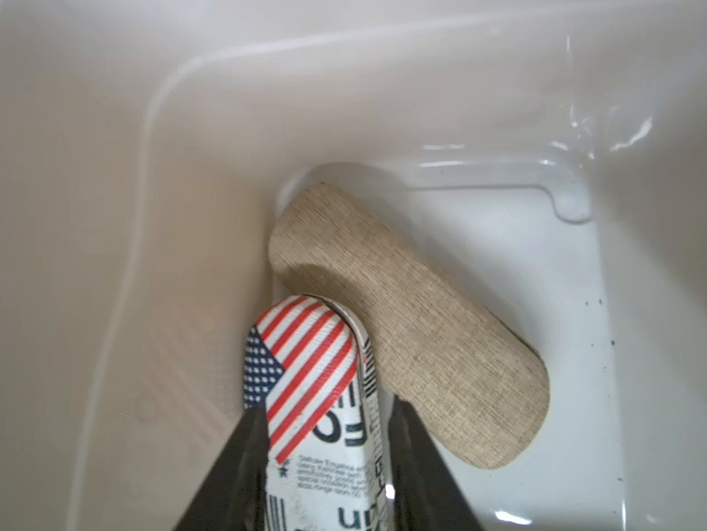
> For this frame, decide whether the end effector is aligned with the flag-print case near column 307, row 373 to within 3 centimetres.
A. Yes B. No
B
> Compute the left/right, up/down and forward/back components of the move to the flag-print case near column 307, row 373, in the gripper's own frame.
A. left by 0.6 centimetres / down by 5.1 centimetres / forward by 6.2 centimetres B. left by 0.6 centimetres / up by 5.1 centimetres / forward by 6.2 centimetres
A
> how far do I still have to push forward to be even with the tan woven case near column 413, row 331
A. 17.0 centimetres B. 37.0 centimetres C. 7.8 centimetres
C
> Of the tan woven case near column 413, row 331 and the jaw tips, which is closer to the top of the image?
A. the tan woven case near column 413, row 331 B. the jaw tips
A
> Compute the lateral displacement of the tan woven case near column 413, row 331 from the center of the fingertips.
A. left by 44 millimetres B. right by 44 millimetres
B
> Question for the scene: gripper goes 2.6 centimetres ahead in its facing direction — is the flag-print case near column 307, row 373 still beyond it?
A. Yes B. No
A
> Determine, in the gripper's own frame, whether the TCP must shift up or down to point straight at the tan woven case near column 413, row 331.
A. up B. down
B
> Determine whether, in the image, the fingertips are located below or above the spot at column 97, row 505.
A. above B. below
A
